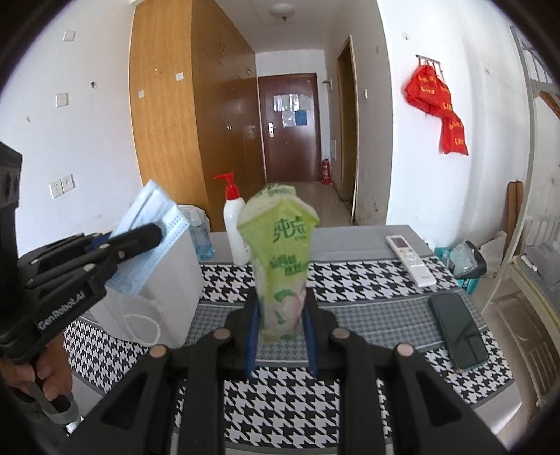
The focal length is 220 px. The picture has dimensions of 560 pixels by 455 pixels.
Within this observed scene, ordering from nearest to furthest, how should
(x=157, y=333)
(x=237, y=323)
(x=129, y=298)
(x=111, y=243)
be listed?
1. (x=237, y=323)
2. (x=111, y=243)
3. (x=129, y=298)
4. (x=157, y=333)

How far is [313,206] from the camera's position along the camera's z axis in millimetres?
2779

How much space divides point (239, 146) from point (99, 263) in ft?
8.010

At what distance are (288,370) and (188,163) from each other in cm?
148.5

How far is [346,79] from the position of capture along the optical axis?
2005mm

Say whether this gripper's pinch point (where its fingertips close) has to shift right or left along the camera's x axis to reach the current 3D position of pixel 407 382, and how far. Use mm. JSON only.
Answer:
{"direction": "right", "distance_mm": 40}

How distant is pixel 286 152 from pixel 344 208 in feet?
5.544

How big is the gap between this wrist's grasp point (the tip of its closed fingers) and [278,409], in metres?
0.182

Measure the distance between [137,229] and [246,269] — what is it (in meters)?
0.337

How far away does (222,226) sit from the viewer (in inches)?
70.24

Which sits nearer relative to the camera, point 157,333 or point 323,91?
point 157,333

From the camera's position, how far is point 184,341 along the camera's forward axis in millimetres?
288

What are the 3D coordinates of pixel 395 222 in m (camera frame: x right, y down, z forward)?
(0.802, -0.108, 1.342)

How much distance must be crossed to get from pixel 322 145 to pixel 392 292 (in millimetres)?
3657

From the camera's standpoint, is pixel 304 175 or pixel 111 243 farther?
pixel 304 175

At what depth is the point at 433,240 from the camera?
54.22 inches

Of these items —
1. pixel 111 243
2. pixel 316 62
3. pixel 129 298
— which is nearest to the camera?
pixel 111 243

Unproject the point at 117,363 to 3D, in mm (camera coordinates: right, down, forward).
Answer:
(-272, 209, 232)

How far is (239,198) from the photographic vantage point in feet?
1.386

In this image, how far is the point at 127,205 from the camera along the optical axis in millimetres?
1300

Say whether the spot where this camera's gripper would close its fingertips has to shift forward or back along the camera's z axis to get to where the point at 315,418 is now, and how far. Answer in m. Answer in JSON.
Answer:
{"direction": "forward", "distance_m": 0.052}

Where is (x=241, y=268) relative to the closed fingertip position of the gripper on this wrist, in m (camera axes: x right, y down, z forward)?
(-0.087, 0.030, 0.331)

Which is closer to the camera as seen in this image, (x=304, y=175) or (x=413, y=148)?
(x=413, y=148)

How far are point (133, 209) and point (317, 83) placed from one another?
12.933 feet

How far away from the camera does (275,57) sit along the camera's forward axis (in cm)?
275.5

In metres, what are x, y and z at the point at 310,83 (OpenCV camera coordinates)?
(0.523, -2.670, 2.961)

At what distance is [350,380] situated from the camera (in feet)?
0.176
